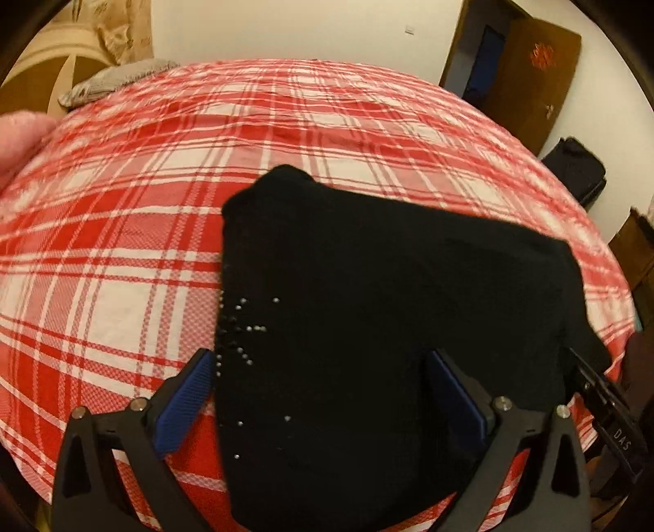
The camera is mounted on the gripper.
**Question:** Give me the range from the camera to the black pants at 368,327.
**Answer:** 11.2 centimetres

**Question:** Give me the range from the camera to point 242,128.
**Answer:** 23.6 centimetres

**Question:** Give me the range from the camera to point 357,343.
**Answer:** 10.7 centimetres

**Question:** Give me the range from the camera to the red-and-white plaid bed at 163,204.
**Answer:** 15.1 centimetres

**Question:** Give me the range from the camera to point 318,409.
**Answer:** 9.1 centimetres

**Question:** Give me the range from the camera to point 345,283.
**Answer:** 12.0 centimetres

